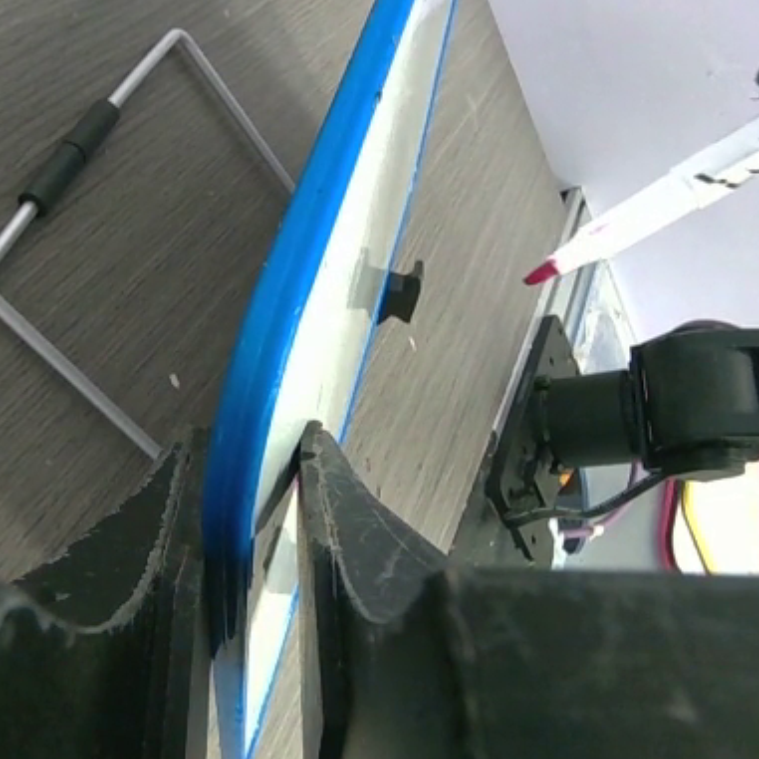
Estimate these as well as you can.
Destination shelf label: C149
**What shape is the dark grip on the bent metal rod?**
The dark grip is shaped like a cylinder.

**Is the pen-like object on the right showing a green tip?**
No, its tip is red.

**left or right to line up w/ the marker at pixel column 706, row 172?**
right

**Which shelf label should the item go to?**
The item should go to shelf C149.

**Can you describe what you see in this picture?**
Your dark gripper is holding a white board with a blue edge above a grey wood-grain surface, with a bent metal rod on the left and a white pen-like object and a black jointed device on the right.

